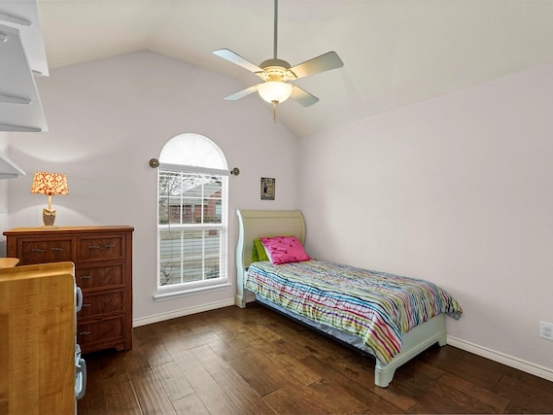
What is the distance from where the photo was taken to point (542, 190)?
2.26 metres

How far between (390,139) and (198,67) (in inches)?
96.6

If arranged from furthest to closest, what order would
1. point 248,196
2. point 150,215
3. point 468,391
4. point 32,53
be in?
1. point 248,196
2. point 150,215
3. point 468,391
4. point 32,53

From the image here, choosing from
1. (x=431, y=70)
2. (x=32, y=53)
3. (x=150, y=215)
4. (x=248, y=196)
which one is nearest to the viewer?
(x=32, y=53)

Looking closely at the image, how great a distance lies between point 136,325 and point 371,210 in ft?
9.68

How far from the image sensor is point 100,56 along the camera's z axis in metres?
2.88

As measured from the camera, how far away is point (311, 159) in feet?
14.2

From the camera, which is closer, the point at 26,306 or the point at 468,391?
the point at 26,306

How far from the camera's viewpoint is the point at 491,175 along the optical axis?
254 cm

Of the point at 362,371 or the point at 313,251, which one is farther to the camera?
the point at 313,251

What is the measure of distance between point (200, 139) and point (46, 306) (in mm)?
2833

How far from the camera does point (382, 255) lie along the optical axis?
3372mm

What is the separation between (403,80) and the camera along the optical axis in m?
2.87

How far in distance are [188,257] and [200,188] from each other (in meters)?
0.87

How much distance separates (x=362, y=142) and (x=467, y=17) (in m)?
1.60

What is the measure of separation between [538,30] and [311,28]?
1.73 meters

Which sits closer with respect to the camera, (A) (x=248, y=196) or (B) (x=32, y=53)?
(B) (x=32, y=53)

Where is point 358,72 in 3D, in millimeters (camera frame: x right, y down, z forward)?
(851, -1405, 2996)

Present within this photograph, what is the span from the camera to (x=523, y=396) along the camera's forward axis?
2.01 m

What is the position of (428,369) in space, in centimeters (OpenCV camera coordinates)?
(124, 132, 234)

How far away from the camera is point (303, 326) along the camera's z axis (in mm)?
3209

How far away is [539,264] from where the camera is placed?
2275 mm

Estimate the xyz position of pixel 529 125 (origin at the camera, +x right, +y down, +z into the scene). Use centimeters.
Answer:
(206, -67, 233)
